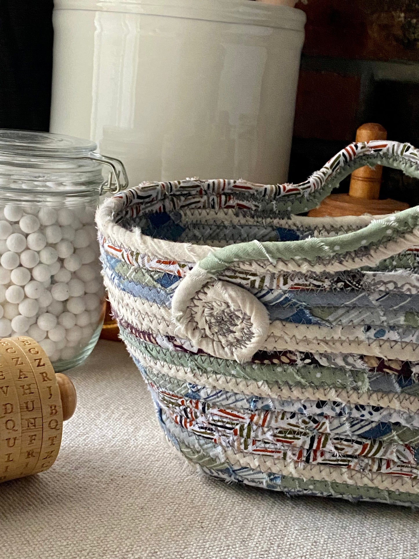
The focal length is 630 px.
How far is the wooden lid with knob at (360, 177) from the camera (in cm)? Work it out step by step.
Opposite edges: (313, 209), (407, 208)
True span ≈ 9.4 cm
Apparent span = √((407 − 313)² + (209 − 208)²) = 94 px
Distance from the camera = focal length × true span / apparent span = 630 × 9.4 / 94 = 63.0 cm
